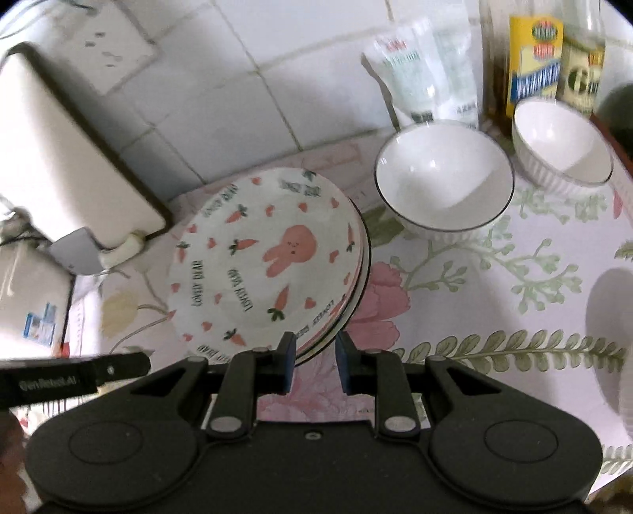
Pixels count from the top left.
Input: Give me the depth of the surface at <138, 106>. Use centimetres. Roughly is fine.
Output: About 27 centimetres
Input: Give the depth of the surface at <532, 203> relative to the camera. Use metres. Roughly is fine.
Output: About 0.23 metres
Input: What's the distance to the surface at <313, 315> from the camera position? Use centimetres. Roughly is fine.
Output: About 24 centimetres
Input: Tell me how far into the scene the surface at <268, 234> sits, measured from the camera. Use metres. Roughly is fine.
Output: About 0.29 metres
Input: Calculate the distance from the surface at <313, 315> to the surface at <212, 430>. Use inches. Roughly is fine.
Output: About 7 inches
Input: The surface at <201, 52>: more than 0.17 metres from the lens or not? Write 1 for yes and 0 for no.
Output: 1
